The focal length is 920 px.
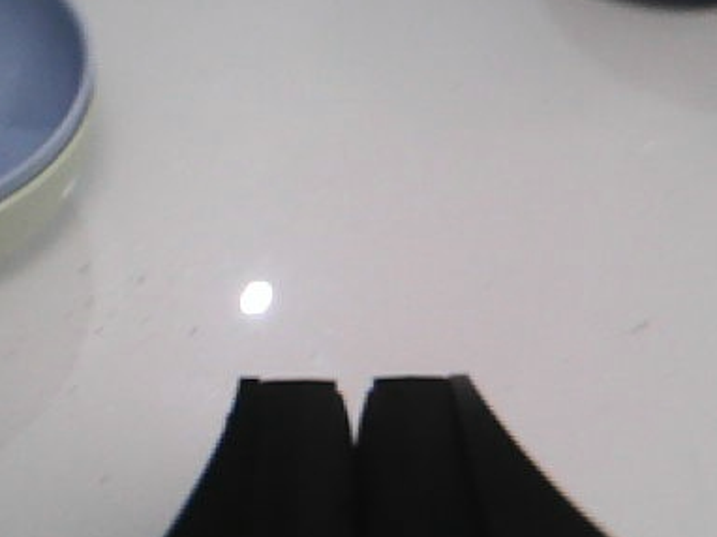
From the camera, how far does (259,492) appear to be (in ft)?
0.296

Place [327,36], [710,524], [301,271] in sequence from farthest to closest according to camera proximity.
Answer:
[327,36] > [301,271] > [710,524]

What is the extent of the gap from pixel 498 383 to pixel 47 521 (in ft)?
0.544

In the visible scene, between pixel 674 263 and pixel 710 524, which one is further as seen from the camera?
pixel 674 263

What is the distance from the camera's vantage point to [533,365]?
0.362 m

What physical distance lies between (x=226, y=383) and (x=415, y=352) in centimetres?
7.3

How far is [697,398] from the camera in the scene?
14.11 inches

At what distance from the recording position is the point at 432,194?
408 millimetres

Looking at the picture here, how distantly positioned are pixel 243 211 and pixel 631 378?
0.170 m

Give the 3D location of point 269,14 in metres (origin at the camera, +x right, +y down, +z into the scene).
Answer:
(-0.046, -0.132, 0.471)

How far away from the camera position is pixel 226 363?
1.145ft

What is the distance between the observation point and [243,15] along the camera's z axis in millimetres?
468

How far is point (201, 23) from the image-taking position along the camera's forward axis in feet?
1.517

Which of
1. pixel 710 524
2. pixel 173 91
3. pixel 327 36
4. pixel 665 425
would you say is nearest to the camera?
pixel 710 524

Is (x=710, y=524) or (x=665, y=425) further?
(x=665, y=425)

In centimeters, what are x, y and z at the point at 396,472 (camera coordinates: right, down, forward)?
(0.4, 2.1, 9.8)

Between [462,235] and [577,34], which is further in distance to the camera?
[577,34]

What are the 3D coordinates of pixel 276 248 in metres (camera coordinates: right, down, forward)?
(-0.034, -0.008, 0.383)

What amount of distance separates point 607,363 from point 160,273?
0.179 metres

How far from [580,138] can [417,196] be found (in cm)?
8.9

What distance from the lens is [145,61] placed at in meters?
0.442

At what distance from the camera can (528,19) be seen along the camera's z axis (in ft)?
1.588

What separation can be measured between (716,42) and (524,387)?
0.803ft
